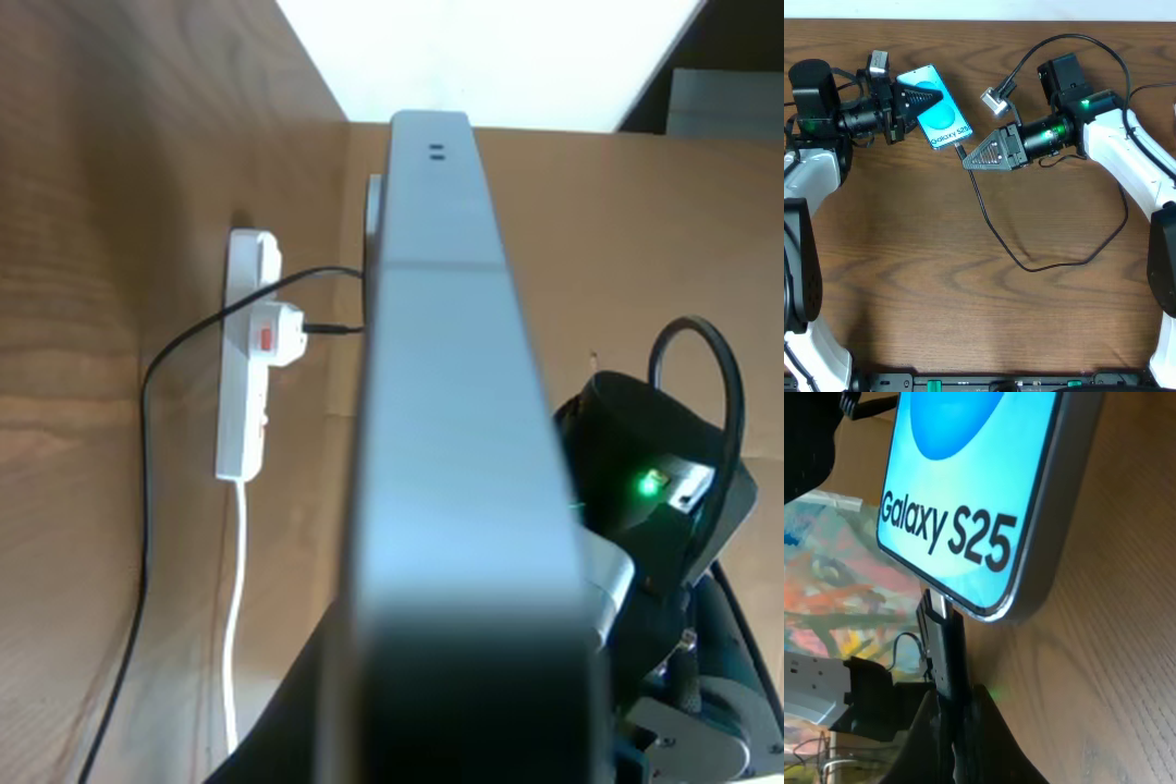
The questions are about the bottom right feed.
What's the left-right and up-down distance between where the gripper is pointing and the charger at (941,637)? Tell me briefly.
Roughly 0.1cm to the left and 2.6cm up.
